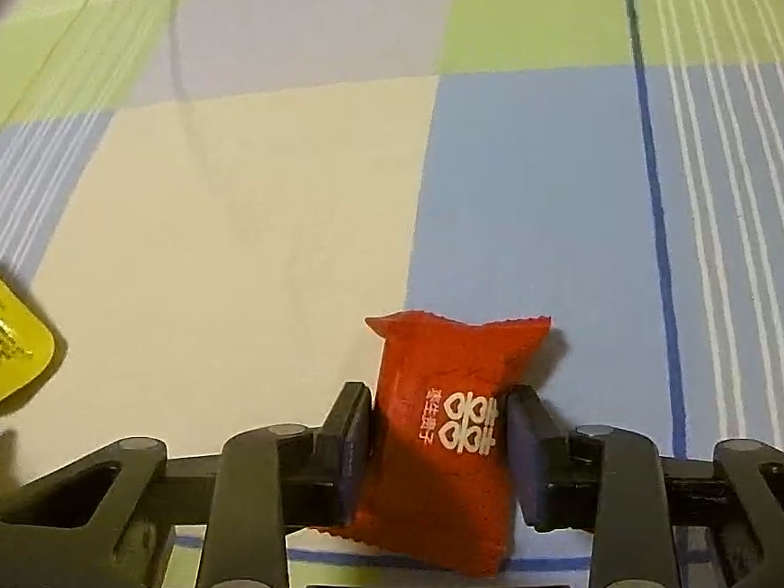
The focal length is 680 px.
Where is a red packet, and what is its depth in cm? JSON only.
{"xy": [436, 497], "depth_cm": 13.1}
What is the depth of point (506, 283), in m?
0.196
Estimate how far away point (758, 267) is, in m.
0.186
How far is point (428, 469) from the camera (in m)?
0.131
